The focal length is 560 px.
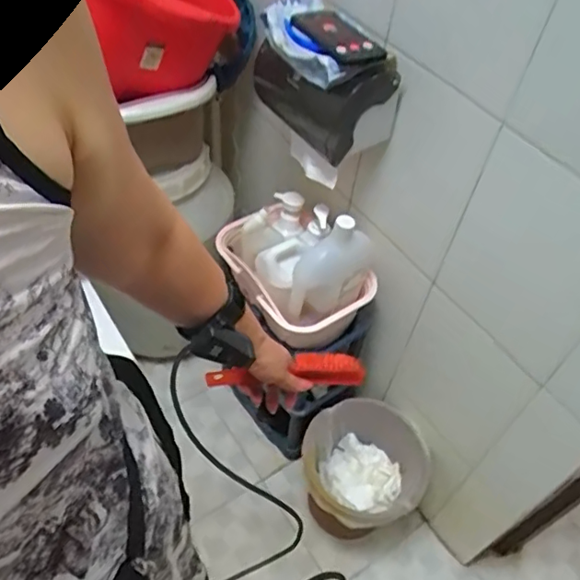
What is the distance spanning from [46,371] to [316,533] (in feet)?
3.853

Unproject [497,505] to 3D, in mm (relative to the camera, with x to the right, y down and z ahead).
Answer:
(397, 413, 1075)

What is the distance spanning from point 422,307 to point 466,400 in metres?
0.184

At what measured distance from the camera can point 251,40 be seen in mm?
1085

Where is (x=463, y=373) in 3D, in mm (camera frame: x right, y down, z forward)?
(309, 148, 1003)

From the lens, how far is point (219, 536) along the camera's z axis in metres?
1.352

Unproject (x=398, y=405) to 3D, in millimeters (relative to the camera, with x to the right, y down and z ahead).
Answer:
(229, 244, 1189)

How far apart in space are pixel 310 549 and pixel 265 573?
11.3 cm

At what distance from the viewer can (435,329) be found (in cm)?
102.1

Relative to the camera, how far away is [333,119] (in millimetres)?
808

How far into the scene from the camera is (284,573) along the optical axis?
4.135 ft

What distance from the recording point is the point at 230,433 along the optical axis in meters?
1.439

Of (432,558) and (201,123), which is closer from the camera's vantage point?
(201,123)

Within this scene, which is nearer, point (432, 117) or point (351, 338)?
point (432, 117)

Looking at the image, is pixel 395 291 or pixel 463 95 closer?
pixel 463 95

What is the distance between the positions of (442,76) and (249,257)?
47.5 cm

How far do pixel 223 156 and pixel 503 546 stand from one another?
1.152 metres

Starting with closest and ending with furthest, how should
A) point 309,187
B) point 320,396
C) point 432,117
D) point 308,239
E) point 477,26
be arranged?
point 477,26
point 432,117
point 308,239
point 309,187
point 320,396

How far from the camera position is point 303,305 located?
101.6 cm

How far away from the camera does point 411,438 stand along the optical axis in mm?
1202

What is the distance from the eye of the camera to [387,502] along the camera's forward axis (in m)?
1.197

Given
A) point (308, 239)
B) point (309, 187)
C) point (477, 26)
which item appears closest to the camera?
point (477, 26)

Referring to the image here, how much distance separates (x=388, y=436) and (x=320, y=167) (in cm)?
63.5
